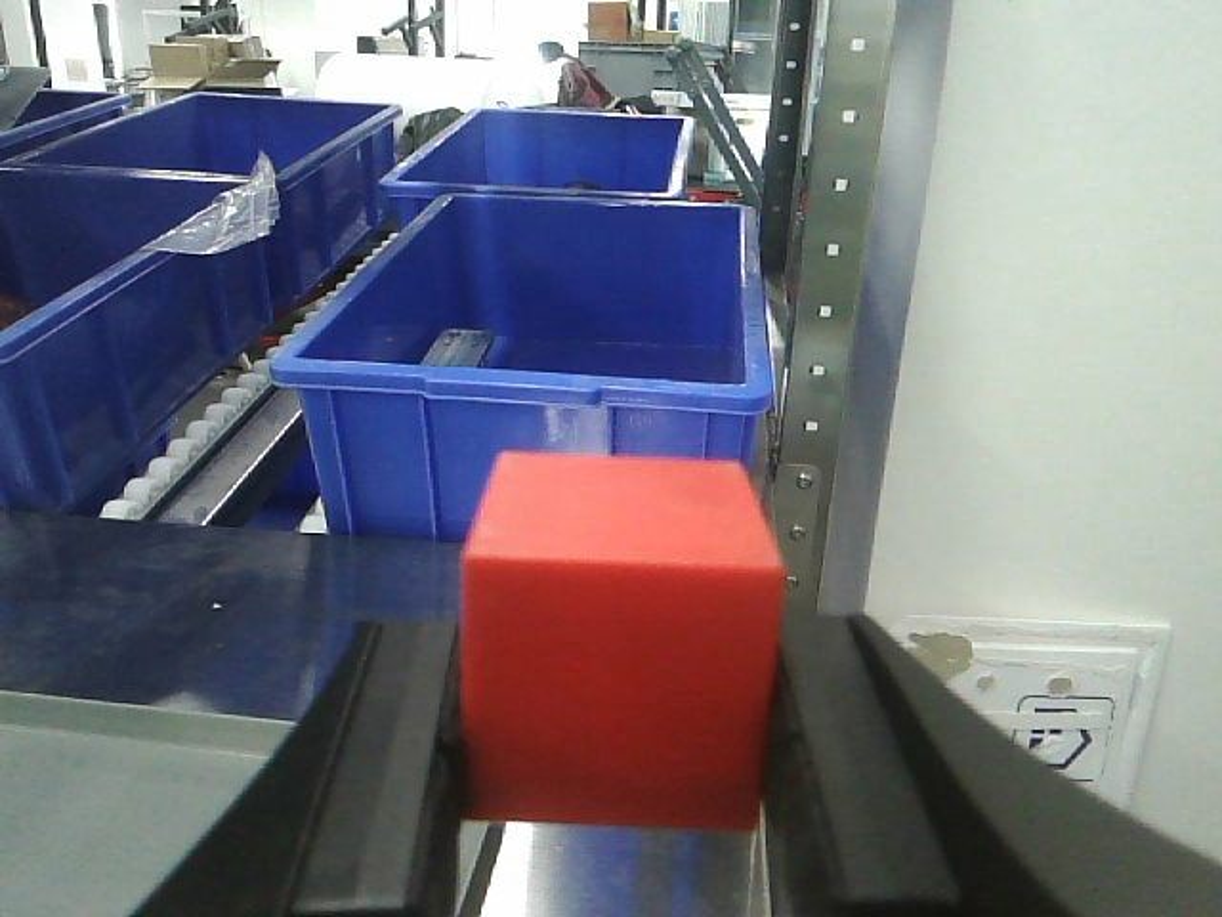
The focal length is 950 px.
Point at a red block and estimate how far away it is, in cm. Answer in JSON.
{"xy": [625, 577], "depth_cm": 9.3}
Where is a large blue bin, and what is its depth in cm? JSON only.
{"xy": [134, 325], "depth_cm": 83.1}
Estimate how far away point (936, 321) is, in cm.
81.3
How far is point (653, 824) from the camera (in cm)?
10.8
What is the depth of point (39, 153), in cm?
115.2
